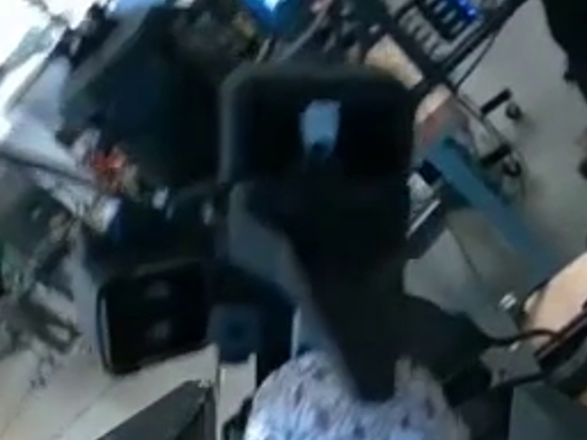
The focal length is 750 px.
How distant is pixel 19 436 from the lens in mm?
4602

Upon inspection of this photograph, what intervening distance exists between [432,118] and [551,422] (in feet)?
5.24

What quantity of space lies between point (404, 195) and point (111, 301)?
0.11m

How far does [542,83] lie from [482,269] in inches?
57.08

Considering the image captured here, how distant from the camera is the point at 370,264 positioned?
0.747ft

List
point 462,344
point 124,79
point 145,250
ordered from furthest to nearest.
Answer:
point 462,344 > point 124,79 > point 145,250

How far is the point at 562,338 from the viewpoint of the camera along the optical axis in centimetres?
72.0

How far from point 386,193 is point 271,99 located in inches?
1.89

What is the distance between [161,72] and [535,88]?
129.83 inches

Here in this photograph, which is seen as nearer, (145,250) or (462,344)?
(145,250)

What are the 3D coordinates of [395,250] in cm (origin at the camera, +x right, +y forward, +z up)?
(3.3, 23.5, -1.0)

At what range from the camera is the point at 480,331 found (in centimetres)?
69.1

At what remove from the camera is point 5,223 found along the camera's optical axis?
4782mm

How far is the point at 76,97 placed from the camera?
0.31m

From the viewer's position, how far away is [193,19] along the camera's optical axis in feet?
1.08

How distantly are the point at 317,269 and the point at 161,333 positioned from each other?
0.09 meters

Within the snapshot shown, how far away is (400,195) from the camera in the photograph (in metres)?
0.25

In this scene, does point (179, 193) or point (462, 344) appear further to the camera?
point (462, 344)

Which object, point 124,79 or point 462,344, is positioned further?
point 462,344

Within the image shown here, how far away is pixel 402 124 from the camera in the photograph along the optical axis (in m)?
0.25

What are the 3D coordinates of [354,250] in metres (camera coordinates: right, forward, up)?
(0.019, 0.232, -0.010)

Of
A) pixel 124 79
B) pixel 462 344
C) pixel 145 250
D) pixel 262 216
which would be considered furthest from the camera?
pixel 462 344

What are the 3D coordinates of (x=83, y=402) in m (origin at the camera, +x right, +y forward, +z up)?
(-1.400, 4.915, -1.224)
